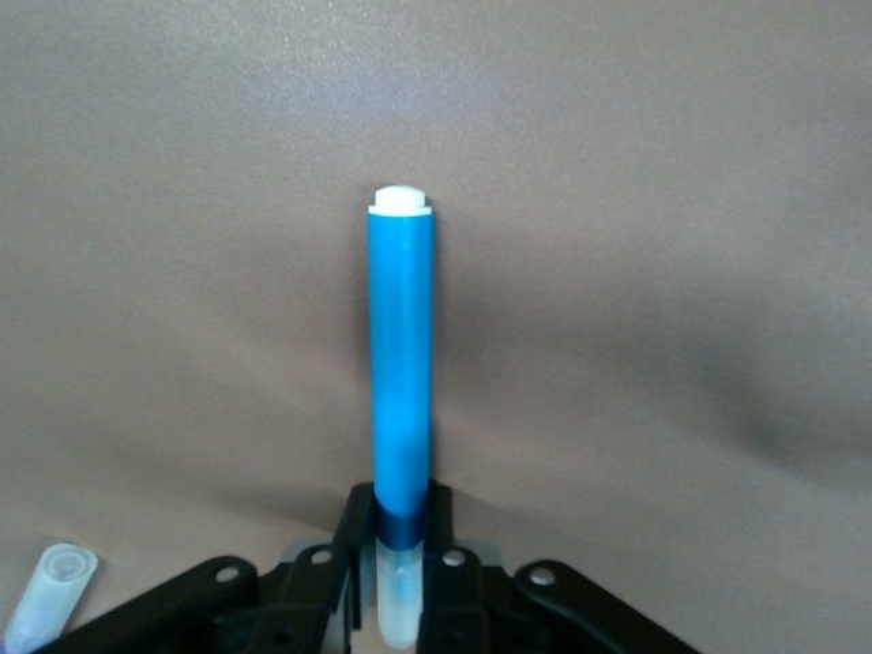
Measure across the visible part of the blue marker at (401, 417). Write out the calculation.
Actual span ≈ 1.5 cm
Opposite edges: (372, 417), (429, 417)
Span in pixels = 429 − 372 = 57 px
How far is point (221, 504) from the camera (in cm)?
15.7
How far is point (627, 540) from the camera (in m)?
0.154
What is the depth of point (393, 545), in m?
0.147
